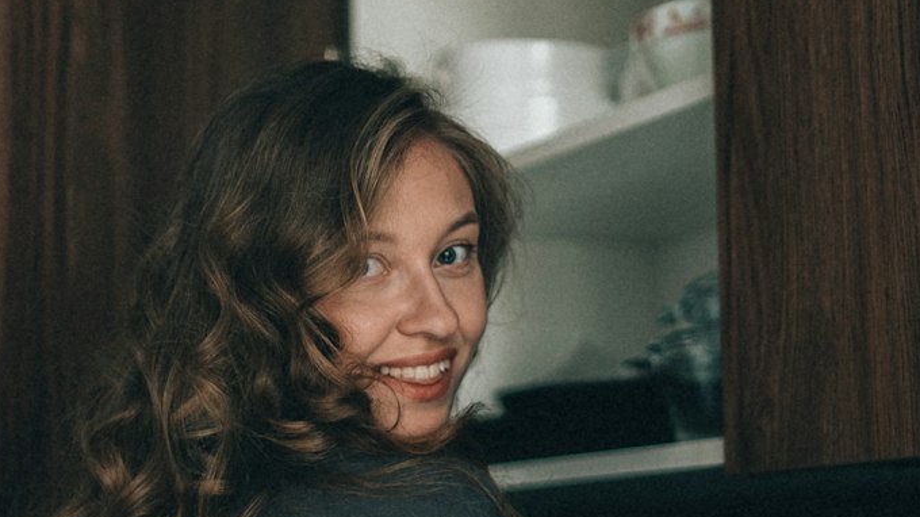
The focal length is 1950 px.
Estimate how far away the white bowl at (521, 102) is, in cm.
159.3
